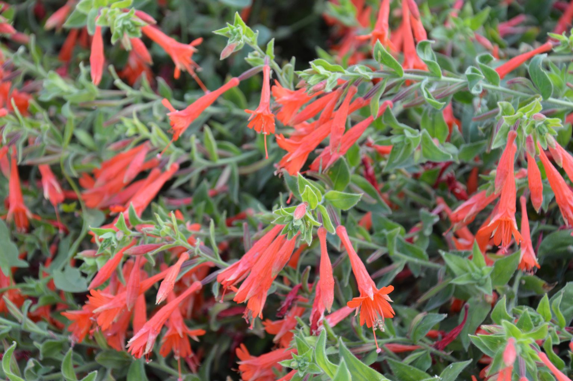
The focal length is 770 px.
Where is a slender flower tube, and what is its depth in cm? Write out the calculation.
Position in the image: (367, 290)
Endpoints: (341, 225), (381, 350)
Apparent size = √((381 - 341)² + (350 - 225)²) = 131 px
Real size ≈ 4.3 cm
Distance = focal length · real size / apparent size = 770 · 4.3 / 131 = 25.3 cm
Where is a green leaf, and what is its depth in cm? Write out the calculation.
Position in the image: (323, 356)
Endpoints: (320, 331), (331, 377)
Apparent size = √((331 - 320)² + (377 - 331)²) = 47 px
Real size ≈ 1.5 cm
Distance = focal length · real size / apparent size = 770 · 1.5 / 47 = 24.6 cm
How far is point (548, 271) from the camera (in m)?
0.31
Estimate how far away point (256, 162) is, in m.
0.36
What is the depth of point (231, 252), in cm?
32.9
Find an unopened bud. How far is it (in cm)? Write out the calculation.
Position in the image: (142, 249)
Endpoints: (125, 252), (162, 245)
Apparent size = √((162 - 125)² + (252 - 245)²) = 38 px
Real size ≈ 1.3 cm
Distance = focal length · real size / apparent size = 770 · 1.3 / 38 = 26.3 cm
